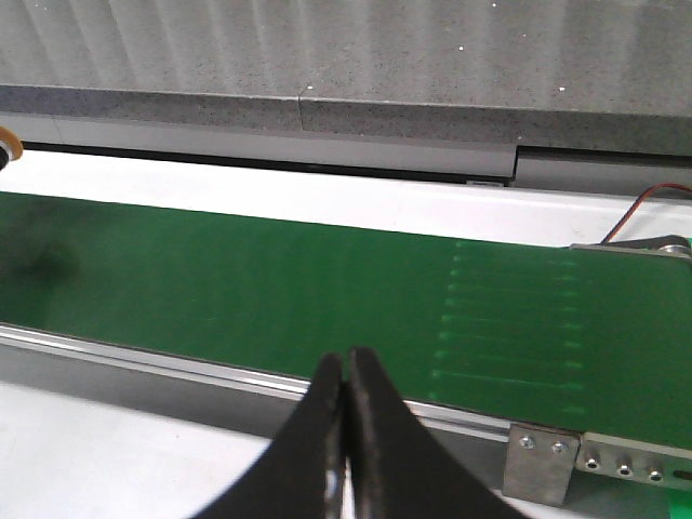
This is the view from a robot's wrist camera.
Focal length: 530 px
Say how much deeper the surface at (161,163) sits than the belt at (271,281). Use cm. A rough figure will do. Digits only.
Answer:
29
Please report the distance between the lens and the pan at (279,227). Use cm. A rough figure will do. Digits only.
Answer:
no pan visible
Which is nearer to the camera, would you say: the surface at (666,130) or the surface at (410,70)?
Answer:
surface at (666,130)
